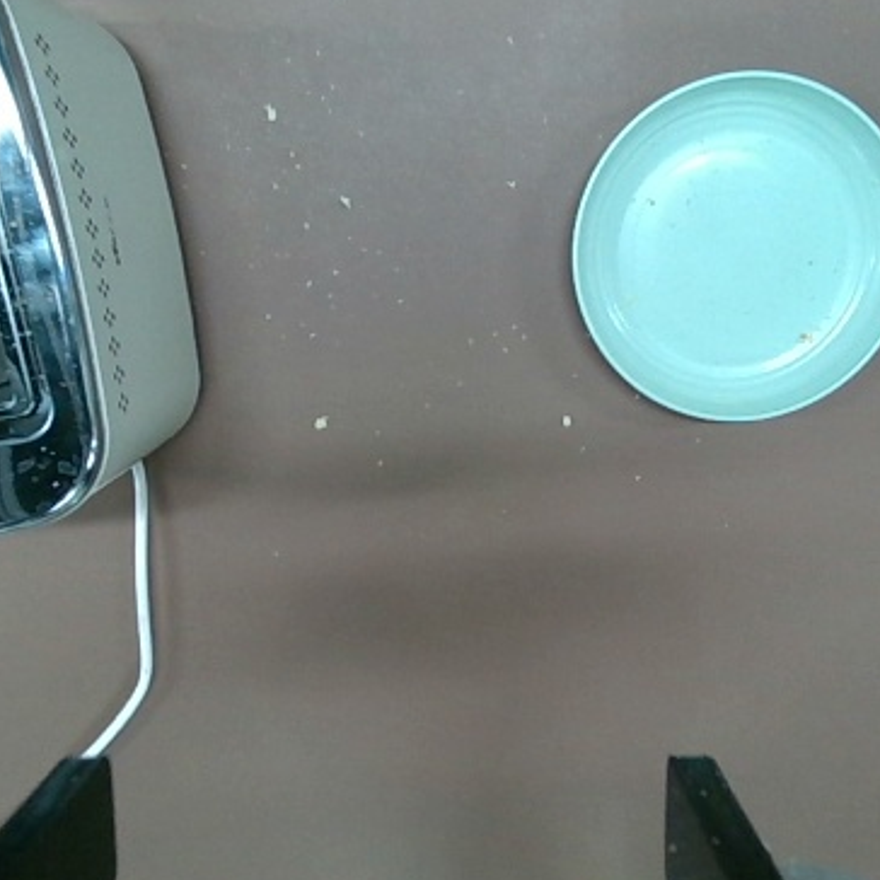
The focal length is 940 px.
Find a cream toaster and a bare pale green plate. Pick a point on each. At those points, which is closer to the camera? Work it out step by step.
Cream toaster: pixel (95, 192), depth: about 42.2 cm
Bare pale green plate: pixel (743, 240), depth: about 55.1 cm
Compare the depths: 42.2 < 55.1
Closer: cream toaster
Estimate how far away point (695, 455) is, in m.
0.584
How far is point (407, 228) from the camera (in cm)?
55.5
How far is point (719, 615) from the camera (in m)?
0.606
